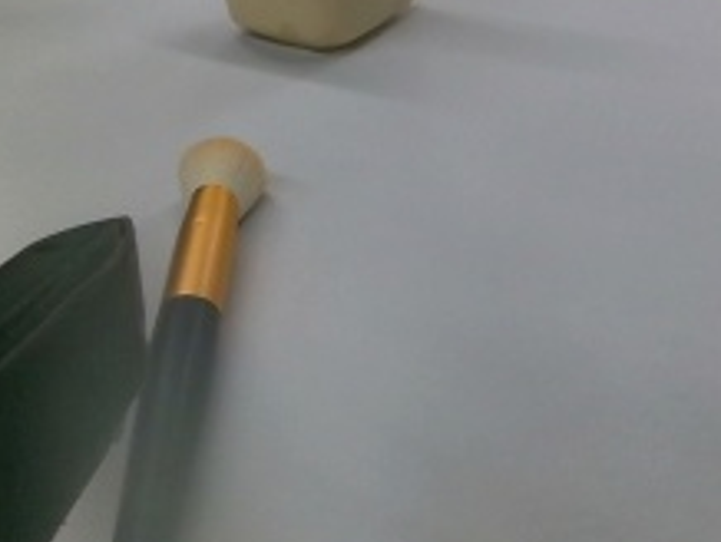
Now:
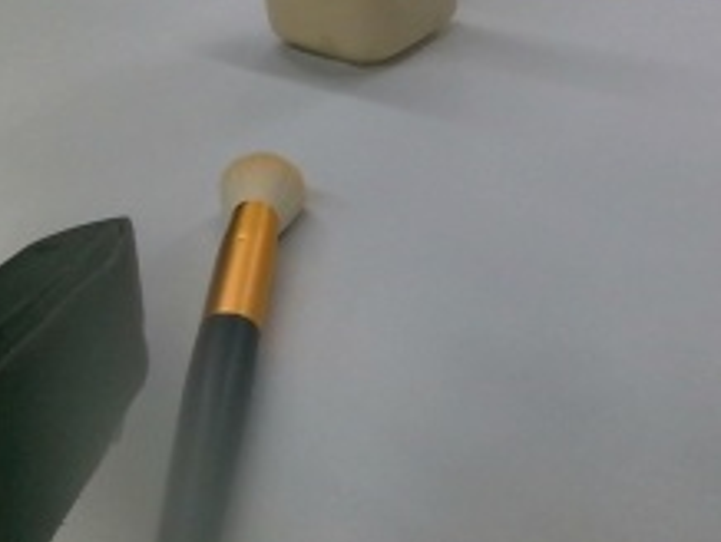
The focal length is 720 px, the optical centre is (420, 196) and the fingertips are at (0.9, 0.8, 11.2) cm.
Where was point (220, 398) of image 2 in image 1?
[180, 382]
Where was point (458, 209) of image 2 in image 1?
[420, 189]
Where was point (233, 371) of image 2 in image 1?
[193, 355]
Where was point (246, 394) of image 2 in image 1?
[207, 379]
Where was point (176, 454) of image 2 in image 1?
[137, 438]
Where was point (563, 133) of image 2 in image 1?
[526, 112]
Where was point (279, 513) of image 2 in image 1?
[243, 496]
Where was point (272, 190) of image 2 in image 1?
[232, 174]
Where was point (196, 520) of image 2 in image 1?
[157, 504]
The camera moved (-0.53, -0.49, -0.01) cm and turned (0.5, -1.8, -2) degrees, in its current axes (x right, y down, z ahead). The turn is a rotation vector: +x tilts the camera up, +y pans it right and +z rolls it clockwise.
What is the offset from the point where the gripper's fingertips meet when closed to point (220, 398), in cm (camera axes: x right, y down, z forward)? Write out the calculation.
In image 1: (180, 382)
Lens distortion: small
With the camera's turn undone = (180, 382) rotated by (-0.5, 1.8, 2) degrees = (198, 379)
Disparity in x = 198 − 220 = -22 px
Pixels from centre = 198 − 420 = -222 px
Depth = (focal length × move right − pixels from centre × move ahead) ÷ disparity = (720 × (-0.53) − (-222) × (-0.01)) ÷ (-22) = (-381.6 − 2.22) ÷ (-22) = -383.82 ÷ (-22) = 17.4 cm
Right of the camera = (x − centre x) × depth ÷ focal length = (220 − 420) × 17.4 ÷ 720 = -4.8 cm
Down from the camera = (y − centre y) × depth ÷ focal length = (398 − 196) × 17.4 ÷ 720 = 4.9 cm
From the fingertips = (right, down, depth) − fingertips = (-4.8, 4.9, 17.4) − (0.9, 0.8, 11.2) = (-5.7, 4.1, 6.2) cm
Would the fingertips close on that exact spot? no
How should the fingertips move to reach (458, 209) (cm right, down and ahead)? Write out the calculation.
In image 1: (420, 189)
Lens distortion: small
With the camera's turn undone = (420, 189) rotated by (-0.5, 1.8, 2) degrees = (443, 196)
Disparity in x = 443 − 458 = -15 px
Pixels from centre = 443 − 420 = 23 px
Depth = (focal length × move right − pixels from centre × move ahead) ÷ disparity = (720 × (-0.53) − 23 × (-0.01)) ÷ (-15) = (-381.6 − (-0.23)) ÷ (-15) = -381.37 ÷ (-15) = 25.4 cm
Right of the camera = (x − centre x) × depth ÷ focal length = (458 − 420) × 25.4 ÷ 720 = 1.3 cm
Down from the camera = (y − centre y) × depth ÷ focal length = (209 − 196) × 25.4 ÷ 720 = 0.5 cm
From the fingertips = (right, down, depth) − fingertips = (1.3, 0.5, 25.4) − (0.9, 0.8, 11.2) = (0.4, -0.3, 14.2) cm
Would the fingertips close on that exact spot? no
